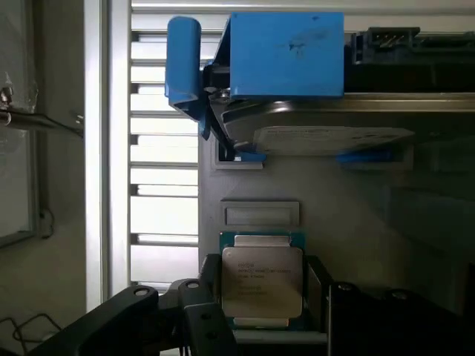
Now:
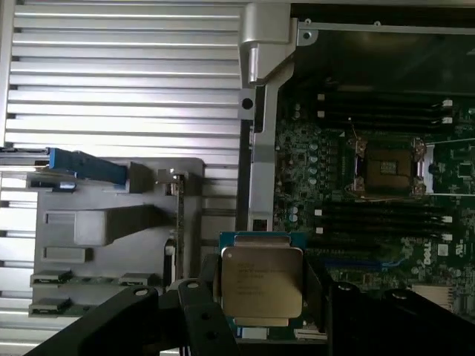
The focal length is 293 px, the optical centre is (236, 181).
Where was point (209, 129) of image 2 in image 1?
out of view
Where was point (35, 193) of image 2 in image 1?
[190, 172]
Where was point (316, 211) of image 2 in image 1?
out of view
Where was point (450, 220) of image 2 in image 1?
out of view
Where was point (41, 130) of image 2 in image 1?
hidden
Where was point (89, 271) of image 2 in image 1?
hidden
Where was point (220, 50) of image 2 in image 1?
out of view
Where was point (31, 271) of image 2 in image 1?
hidden
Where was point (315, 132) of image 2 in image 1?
out of view
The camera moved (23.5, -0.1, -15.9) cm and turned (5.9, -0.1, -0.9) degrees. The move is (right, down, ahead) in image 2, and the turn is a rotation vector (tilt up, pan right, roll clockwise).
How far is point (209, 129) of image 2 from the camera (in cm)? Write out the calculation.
Same point in image 1: out of view, so can't triangulate
Depth by eye ≈ 38.5 cm
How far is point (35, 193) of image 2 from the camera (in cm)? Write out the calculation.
Same point in image 1: (190, 172)
Lens distortion: small
Corrected for the turn = (190, 172) rotated by (-5.9, 0.1, 0.9) degrees = (190, 201)
Shift in x = 190 - 35 = 155 px
Pixels from centre = 190 - 236 = -46 px
Depth = (focal length · move right - pixels from centre · move ahead) / shift = (293 · 23.5 - (-46) · (-15.9)) / 155 = (6885.5 - 731.4) / 155 = 6154.1 / 155 = 39.7 cm
